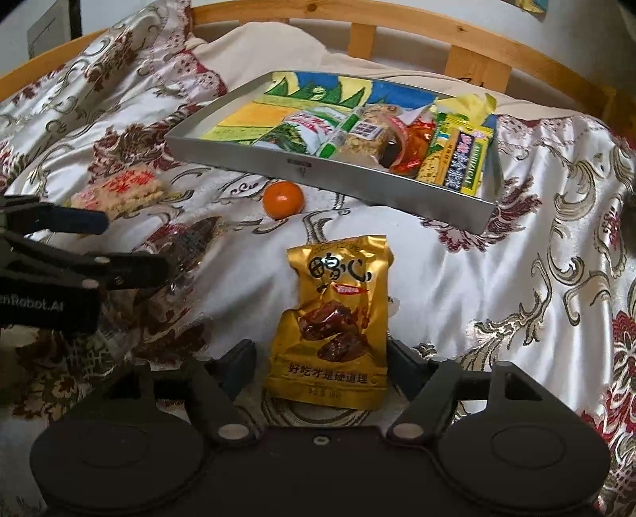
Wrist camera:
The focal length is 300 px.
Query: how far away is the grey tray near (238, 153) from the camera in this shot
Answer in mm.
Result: 268 mm
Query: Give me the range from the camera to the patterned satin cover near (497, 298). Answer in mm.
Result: 171 mm
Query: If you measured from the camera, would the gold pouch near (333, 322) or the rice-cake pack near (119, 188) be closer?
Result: the gold pouch
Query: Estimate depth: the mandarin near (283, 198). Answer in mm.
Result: 231 mm
